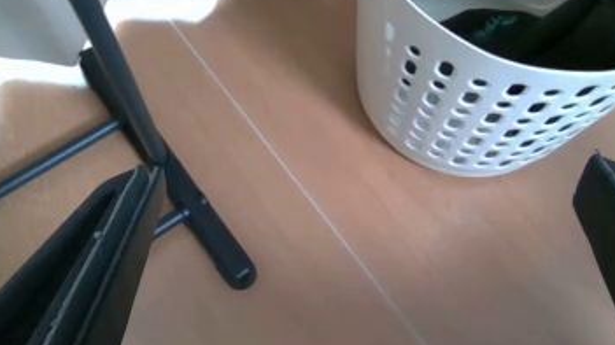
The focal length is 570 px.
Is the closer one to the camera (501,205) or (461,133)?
(461,133)

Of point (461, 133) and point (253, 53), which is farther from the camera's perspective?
point (253, 53)

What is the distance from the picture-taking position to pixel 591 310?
2.479 ft

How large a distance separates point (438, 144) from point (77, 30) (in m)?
0.514

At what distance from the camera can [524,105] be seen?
0.575 meters

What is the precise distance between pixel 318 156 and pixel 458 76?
0.314m

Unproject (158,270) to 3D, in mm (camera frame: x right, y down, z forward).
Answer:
(-195, 129, 756)

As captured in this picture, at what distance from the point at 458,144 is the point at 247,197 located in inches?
11.57

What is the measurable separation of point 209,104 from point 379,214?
297mm

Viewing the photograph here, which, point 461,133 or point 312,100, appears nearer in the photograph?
point 461,133

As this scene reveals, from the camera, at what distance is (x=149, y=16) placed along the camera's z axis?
915 mm

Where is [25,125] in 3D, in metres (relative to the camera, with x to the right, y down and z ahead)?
(-0.401, -0.067, 0.836)

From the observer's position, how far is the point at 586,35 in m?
0.577

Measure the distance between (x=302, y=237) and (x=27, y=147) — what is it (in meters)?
0.407

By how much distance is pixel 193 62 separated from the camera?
0.891 metres

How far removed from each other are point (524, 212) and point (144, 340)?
544mm

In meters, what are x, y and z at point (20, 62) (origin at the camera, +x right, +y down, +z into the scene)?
(-0.411, -0.157, 0.846)

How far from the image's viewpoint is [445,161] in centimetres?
75.9

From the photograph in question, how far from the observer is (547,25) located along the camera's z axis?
25.26 inches

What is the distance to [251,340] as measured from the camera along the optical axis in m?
0.725

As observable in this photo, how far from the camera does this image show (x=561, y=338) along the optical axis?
2.428ft
